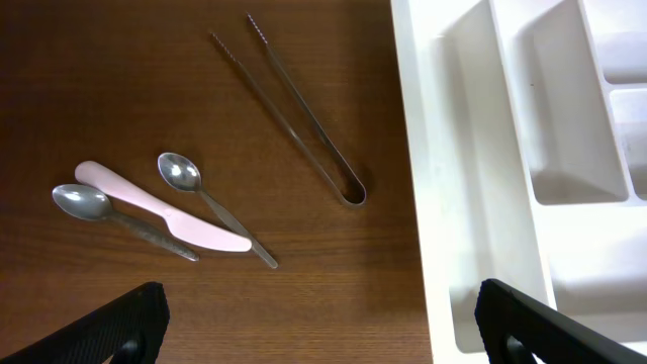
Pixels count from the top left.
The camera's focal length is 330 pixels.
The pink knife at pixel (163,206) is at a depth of 29.0 cm.
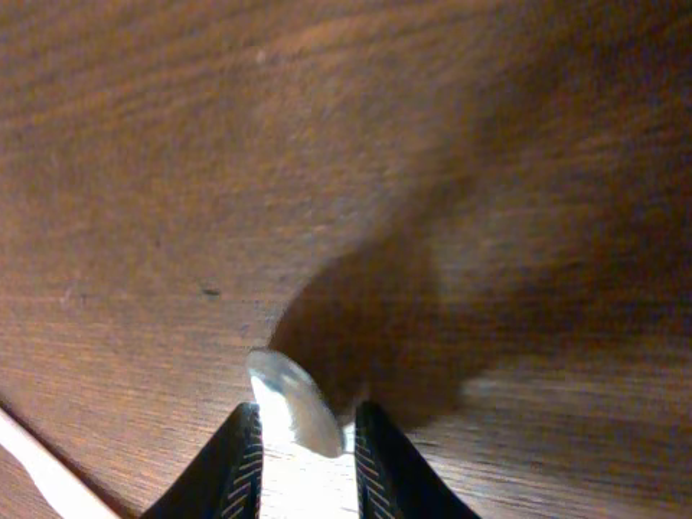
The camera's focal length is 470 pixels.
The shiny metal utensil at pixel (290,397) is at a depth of 10.0 cm.
